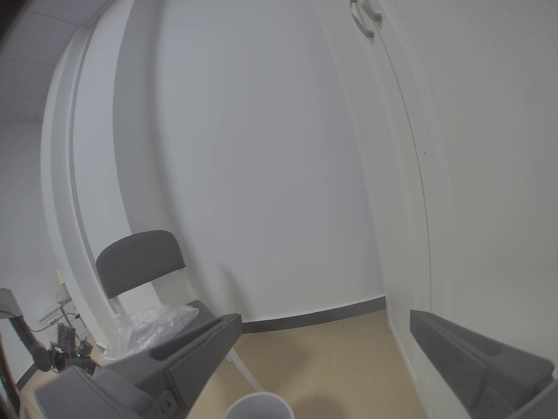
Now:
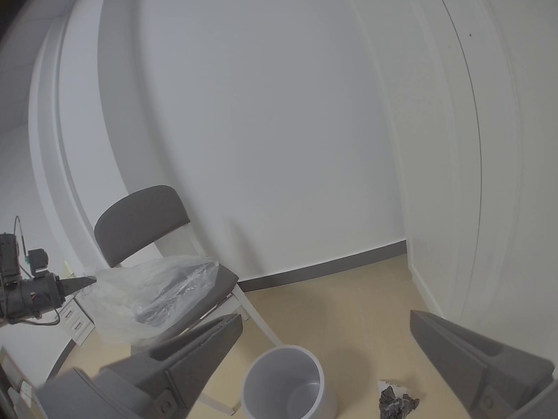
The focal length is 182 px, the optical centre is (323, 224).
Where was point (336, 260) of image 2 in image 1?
[320, 311]
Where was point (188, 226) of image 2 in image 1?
[183, 270]
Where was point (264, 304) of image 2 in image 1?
[247, 350]
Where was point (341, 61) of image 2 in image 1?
[332, 130]
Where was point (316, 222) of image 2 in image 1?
[302, 275]
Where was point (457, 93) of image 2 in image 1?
[412, 197]
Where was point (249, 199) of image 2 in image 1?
[242, 250]
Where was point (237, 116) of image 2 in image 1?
[236, 174]
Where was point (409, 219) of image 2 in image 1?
[385, 281]
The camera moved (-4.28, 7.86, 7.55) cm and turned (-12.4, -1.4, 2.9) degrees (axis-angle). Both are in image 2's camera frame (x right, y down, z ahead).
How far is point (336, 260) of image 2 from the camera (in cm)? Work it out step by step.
Same point in image 1: (320, 311)
Lens distortion: small
With the camera's turn undone = (320, 311) rotated by (12.4, 1.4, -2.9) degrees = (328, 266)
Disparity in x = 328 − 336 = -8 px, too small to triangulate
Estimated depth ≈ 100.4 cm
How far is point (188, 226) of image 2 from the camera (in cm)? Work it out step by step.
Same point in image 1: (183, 270)
Lens distortion: too large to triangulate
Estimated depth ≈ 67.3 cm
